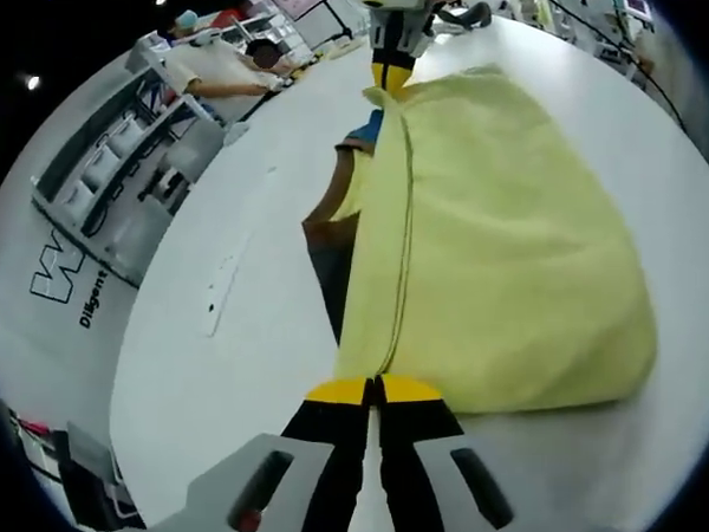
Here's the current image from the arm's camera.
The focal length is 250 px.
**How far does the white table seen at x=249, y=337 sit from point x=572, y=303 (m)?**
0.224 meters

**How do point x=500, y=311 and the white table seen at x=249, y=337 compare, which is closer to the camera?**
Point x=500, y=311

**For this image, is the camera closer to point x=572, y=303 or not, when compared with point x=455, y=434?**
No

